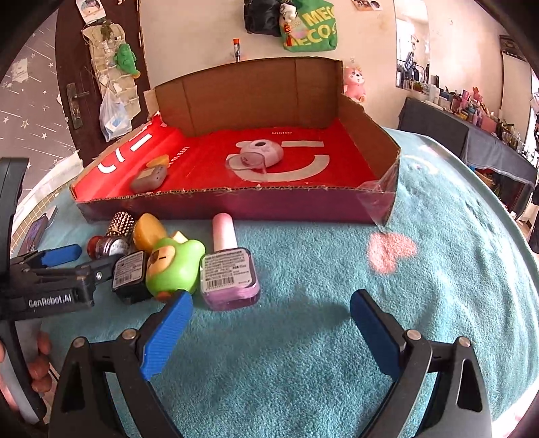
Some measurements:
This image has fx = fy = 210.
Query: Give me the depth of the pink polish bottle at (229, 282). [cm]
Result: 11.4 centimeters.
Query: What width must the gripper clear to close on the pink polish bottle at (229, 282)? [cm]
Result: 3.3 centimeters.
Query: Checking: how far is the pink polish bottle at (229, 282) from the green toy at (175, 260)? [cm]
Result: 3.5 centimeters.
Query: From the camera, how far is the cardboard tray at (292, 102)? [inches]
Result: 12.2 inches.
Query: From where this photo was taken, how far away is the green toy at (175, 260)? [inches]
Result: 4.5 inches.
